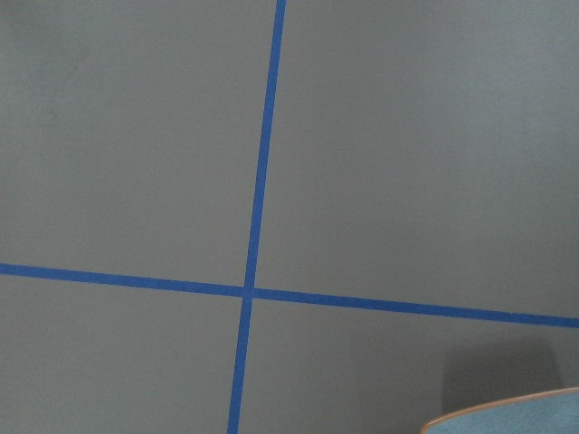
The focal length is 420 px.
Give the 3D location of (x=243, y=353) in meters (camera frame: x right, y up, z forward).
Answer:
(-0.044, -0.130, 0.406)

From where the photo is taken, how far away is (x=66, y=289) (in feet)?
1.316

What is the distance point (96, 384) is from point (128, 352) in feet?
0.132

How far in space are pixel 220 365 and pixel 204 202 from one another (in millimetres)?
160

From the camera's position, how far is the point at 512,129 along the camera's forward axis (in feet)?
1.512

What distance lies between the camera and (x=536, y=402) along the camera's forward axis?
36.6 centimetres

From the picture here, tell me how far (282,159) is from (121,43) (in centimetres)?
20.8

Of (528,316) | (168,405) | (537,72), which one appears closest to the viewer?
(168,405)

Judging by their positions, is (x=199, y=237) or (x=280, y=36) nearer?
(x=199, y=237)

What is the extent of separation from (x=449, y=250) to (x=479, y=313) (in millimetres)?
71

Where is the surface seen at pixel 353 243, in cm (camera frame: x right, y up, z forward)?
(6.5, -2.6, 42.9)

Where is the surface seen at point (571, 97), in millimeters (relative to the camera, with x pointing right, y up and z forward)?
(318, 137, 472)

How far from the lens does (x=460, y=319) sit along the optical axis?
1.400ft

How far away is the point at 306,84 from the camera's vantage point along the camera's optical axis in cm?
45.0

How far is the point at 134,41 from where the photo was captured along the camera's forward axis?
44.1 cm

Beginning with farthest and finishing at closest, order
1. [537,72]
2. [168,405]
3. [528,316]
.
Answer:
[537,72] → [528,316] → [168,405]

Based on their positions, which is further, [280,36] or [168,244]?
[280,36]

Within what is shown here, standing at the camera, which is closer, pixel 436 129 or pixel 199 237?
pixel 199 237

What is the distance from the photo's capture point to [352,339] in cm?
41.6

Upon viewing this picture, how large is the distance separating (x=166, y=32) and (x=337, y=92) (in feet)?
0.635

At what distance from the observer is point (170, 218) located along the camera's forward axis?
1.372ft

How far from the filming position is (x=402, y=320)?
0.422 meters

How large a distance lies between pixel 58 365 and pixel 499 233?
0.457 metres
